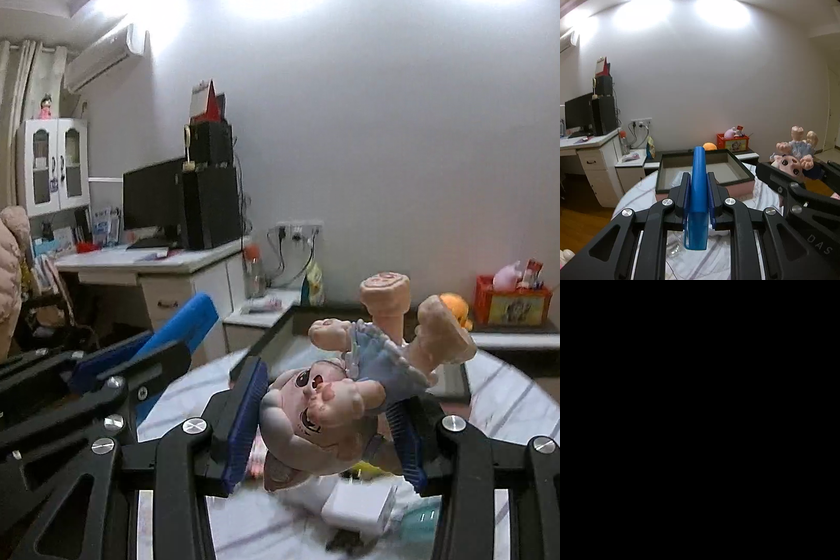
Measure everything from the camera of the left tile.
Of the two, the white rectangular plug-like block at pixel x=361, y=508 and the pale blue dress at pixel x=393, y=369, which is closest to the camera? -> The pale blue dress.
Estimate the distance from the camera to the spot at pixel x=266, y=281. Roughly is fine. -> Approx. 1663 mm.
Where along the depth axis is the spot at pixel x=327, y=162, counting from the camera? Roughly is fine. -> Approx. 1397 mm.
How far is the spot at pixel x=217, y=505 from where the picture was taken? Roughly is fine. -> Approx. 238 mm.
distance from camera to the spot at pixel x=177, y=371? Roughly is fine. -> Approx. 143 mm.
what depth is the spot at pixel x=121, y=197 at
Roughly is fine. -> Approx. 1996 mm.
